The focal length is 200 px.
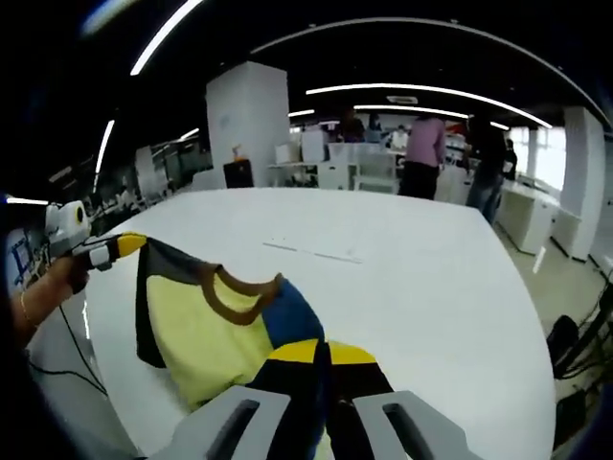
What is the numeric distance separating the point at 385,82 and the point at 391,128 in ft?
5.40

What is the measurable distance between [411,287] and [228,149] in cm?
305.1

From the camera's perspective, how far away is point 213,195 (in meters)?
1.24

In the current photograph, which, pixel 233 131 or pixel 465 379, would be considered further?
pixel 233 131

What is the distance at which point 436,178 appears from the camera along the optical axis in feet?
5.45

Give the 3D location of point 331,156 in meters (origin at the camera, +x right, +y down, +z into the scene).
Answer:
(0.172, -1.071, 2.275)

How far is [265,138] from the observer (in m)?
2.64

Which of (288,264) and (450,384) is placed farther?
(288,264)

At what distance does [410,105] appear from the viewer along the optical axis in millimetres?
4289

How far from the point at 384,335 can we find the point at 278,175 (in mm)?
3074

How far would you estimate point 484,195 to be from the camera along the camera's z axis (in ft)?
4.82

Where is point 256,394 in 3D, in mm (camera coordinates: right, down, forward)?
(-22, 54, 57)

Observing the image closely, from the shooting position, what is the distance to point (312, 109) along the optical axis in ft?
15.25

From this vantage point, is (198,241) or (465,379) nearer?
(465,379)

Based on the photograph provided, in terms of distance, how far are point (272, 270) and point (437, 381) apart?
1.288 ft

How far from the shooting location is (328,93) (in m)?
4.34

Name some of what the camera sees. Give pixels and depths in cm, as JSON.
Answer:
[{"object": "white table", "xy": [402, 278], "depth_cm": 40.0}]

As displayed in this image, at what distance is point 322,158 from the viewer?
7.596 ft
